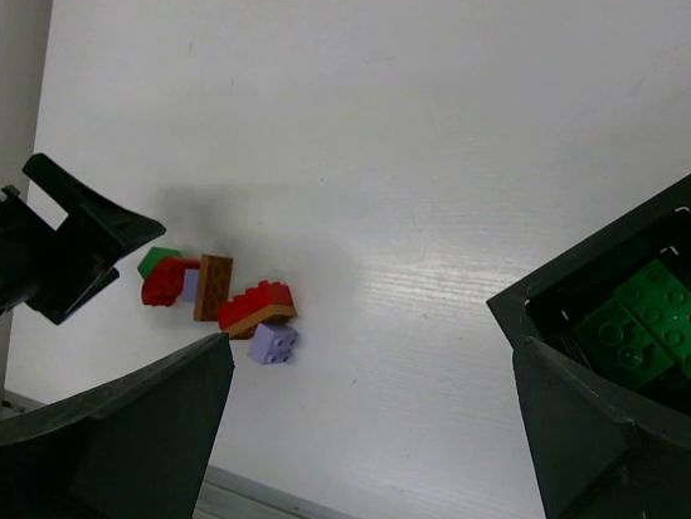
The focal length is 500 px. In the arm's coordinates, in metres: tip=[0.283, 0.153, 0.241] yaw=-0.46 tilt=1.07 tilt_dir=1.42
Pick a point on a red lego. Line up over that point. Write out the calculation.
Red lego: at (161, 287)
Going straight down, the gripper lands at: (539, 345)
Error right in the image ~ -0.354 m
Error up in the image ~ 0.055 m
Image right, in the arm's axes = (cos(yaw), sin(yaw)) = (cos(-0.46), sin(-0.46)) = (0.896, -0.444)
Image up, in the arm's axes = (-sin(yaw), cos(yaw)) = (0.444, 0.896)
Move = error right * image right + error up * image up = -0.354 * (0.896, -0.444) + 0.055 * (0.444, 0.896) = (-0.293, 0.206) m
Goal = tip + move = (0.283, 0.153) + (-0.293, 0.206) = (-0.010, 0.359) m
Length of the move = sqrt((-0.293)**2 + 0.206**2) = 0.358 m
Lined up to begin with (within 0.02 m)? 0.358 >= 0.02, so no
